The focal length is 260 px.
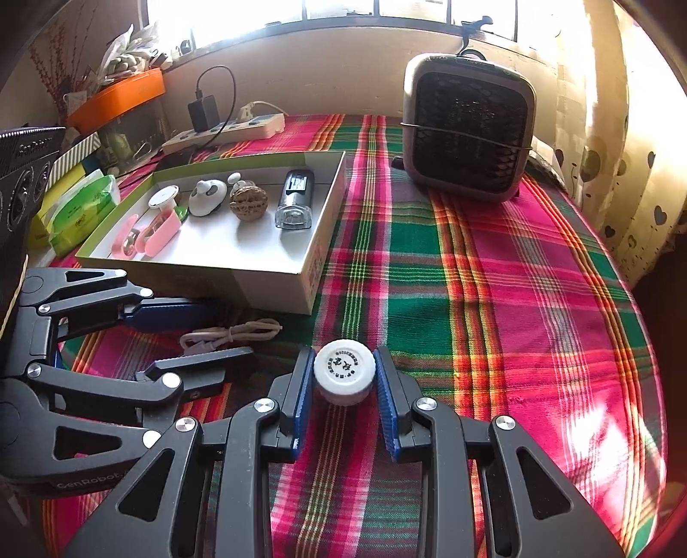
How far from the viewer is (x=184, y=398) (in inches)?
3.29

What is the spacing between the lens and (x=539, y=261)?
169mm

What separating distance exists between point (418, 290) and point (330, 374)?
0.08 m

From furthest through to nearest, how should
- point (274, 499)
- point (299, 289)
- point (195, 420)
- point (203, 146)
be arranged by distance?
point (203, 146) → point (299, 289) → point (274, 499) → point (195, 420)

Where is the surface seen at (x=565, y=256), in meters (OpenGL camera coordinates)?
(0.201, 0.029, -0.173)

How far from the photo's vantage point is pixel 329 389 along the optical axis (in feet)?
0.34

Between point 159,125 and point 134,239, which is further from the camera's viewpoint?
point 159,125

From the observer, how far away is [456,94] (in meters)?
0.15

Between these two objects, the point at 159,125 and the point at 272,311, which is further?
the point at 159,125

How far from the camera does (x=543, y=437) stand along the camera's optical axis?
0.09 metres

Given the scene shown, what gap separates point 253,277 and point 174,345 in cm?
7.3

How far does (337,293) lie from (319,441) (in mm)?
85

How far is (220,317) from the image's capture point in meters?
0.15

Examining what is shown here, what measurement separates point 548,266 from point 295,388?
0.21 m

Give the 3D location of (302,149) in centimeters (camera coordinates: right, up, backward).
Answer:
(-5.2, 18.4, -31.4)

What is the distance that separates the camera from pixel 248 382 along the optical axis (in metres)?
0.12

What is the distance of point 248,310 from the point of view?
151mm

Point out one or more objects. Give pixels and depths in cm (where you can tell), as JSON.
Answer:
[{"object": "green packets", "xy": [77, 210]}, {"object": "white jar", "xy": [343, 373], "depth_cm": 10.6}, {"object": "fan heater", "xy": [469, 128], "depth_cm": 16.9}, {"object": "plaid cloth", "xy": [494, 274], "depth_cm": 16.2}]
